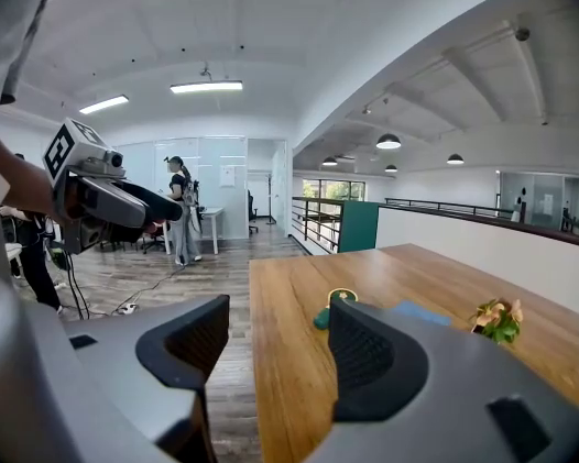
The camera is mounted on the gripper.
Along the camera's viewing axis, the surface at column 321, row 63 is 6.0 feet out.
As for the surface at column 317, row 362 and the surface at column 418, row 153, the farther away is the surface at column 418, row 153.
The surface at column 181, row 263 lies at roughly 7.7 feet from the camera.
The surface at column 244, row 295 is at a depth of 5.7 feet.
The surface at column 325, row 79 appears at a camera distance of 6.2 feet.
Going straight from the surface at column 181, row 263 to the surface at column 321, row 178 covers 16.1 feet.
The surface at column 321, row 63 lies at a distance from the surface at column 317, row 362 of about 10.7 feet.
